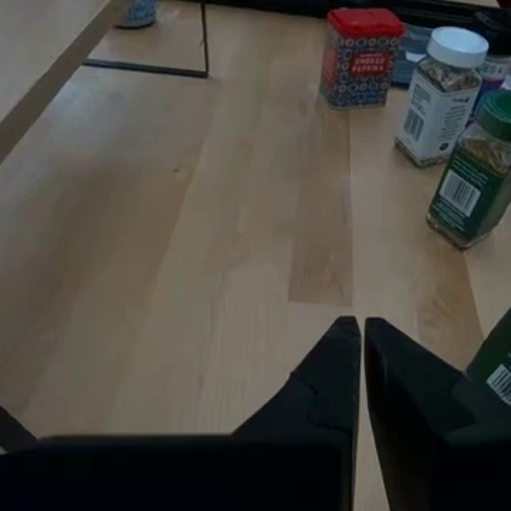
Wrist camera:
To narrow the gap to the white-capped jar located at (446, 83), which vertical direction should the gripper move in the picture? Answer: up
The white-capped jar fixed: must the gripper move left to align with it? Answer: No
